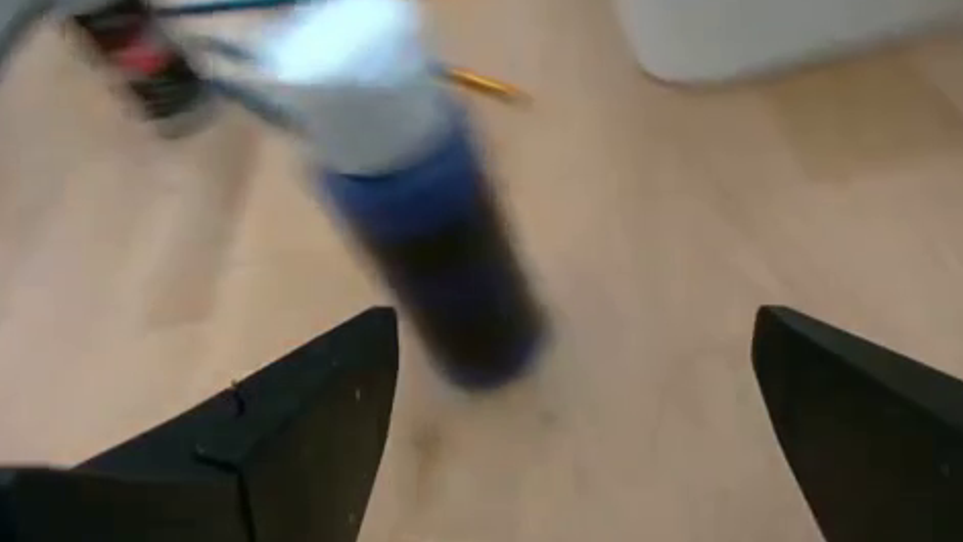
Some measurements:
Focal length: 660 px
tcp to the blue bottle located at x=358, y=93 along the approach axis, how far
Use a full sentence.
Along the tool axis, the blue bottle located at x=358, y=93 sits beyond the tool tip by 2.2 centimetres.
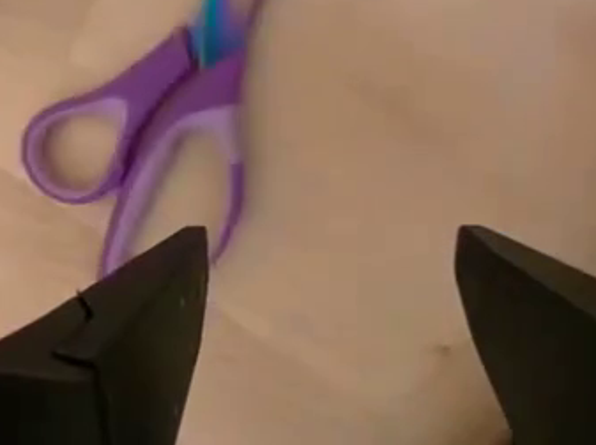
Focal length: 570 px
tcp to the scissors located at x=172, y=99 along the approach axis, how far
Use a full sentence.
Along the tool axis, the scissors located at x=172, y=99 sits beyond the tool tip by 7.9 centimetres.
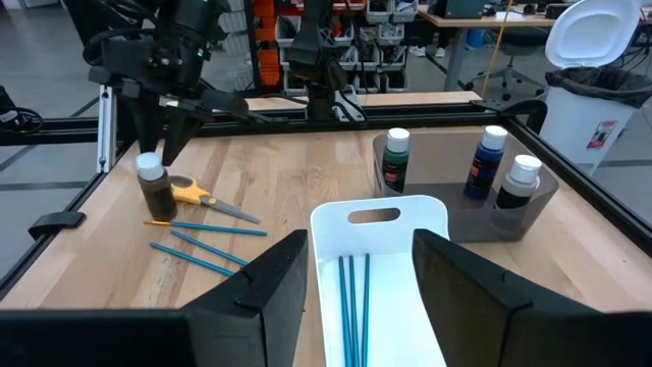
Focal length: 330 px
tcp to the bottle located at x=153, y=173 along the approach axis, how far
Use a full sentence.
Along the tool axis, the bottle located at x=153, y=173 sits beyond the tool tip by 27.6 centimetres.
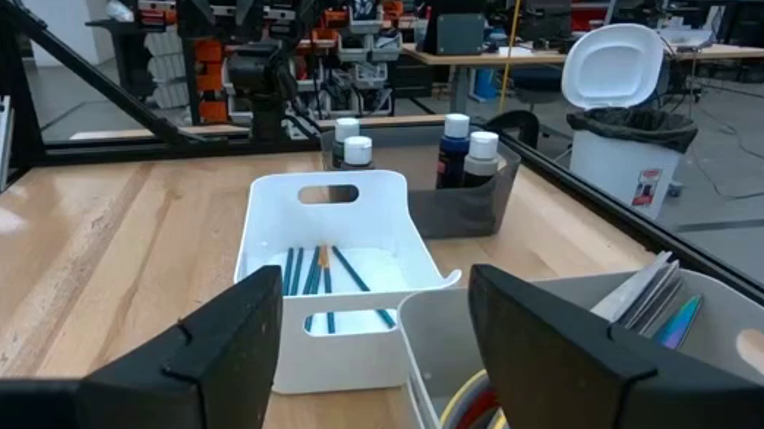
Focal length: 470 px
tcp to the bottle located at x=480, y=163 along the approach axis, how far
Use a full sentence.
Along the tool axis, the bottle located at x=480, y=163 sits beyond the tool tip by 35.9 centimetres.
